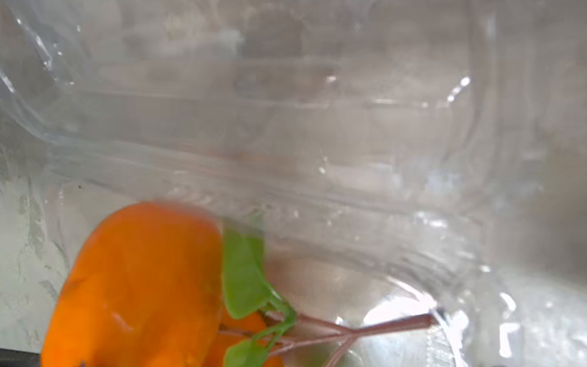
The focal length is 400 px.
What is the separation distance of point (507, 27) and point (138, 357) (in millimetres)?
129

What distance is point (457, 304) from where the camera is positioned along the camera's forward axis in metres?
0.135

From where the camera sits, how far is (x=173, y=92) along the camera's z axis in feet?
0.648

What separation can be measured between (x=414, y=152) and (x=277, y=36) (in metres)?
0.066

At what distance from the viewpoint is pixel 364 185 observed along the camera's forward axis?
5.78 inches

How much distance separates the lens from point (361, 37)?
0.135 meters

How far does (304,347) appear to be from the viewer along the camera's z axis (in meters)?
0.178

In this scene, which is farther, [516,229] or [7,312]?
[7,312]

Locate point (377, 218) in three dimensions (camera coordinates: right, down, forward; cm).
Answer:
(3.0, 1.1, 14.6)

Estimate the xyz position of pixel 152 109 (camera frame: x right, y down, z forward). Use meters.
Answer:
(-0.074, -0.037, 0.211)

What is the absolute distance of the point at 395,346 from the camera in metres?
0.154

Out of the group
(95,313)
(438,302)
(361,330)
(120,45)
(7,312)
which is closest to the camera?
(95,313)

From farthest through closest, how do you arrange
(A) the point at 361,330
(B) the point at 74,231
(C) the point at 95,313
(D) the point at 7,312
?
(D) the point at 7,312 → (B) the point at 74,231 → (A) the point at 361,330 → (C) the point at 95,313

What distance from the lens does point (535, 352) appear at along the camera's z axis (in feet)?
0.409

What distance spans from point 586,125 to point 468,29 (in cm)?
3.9

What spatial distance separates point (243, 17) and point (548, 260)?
130mm

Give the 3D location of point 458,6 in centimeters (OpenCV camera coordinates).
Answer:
(4.7, -4.7, 11.5)

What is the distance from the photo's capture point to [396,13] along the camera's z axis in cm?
12.6

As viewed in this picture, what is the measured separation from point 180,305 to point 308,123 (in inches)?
3.00

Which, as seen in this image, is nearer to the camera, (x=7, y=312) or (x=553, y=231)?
(x=553, y=231)

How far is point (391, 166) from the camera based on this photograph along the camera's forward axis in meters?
0.139

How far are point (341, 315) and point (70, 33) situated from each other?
21.1 cm

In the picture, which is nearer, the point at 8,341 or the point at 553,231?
the point at 553,231
